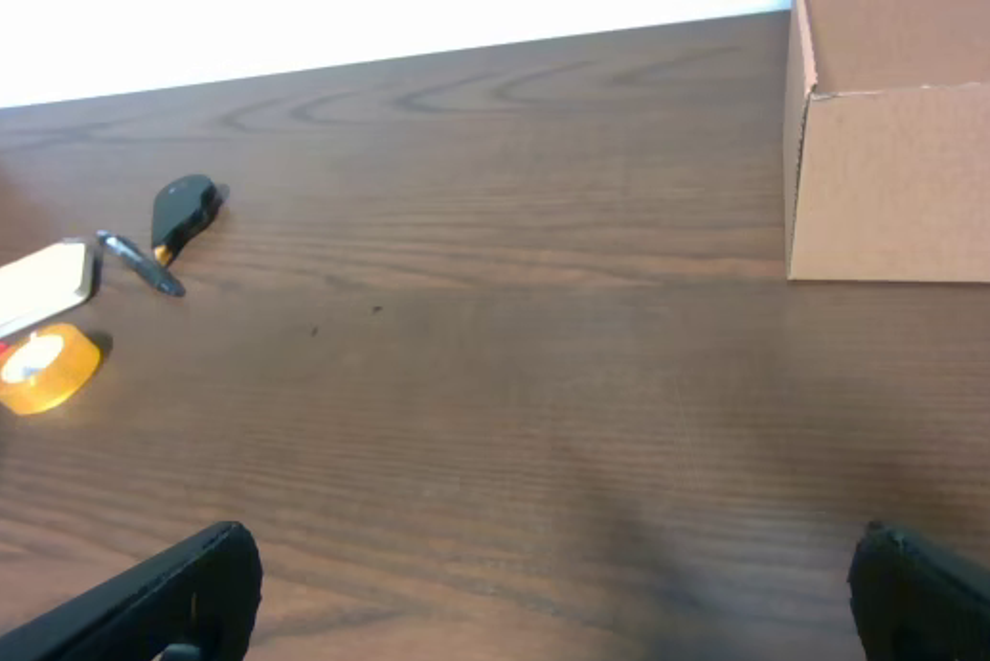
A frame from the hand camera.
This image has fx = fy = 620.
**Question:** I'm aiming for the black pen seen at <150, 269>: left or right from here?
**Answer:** left

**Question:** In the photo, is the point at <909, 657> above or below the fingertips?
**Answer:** below

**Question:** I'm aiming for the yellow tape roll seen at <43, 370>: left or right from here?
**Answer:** left

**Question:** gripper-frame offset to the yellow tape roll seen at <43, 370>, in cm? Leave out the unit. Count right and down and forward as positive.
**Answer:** (-28.9, 8.9, 23.9)

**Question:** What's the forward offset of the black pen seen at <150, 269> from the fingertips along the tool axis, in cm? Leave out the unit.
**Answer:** 33.4

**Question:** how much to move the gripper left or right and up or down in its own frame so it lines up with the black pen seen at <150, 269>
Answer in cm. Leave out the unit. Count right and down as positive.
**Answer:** (-27.5, 6.0)

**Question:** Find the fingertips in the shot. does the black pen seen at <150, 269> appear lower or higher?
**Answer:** higher

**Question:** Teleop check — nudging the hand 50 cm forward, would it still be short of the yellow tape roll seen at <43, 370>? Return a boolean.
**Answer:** false

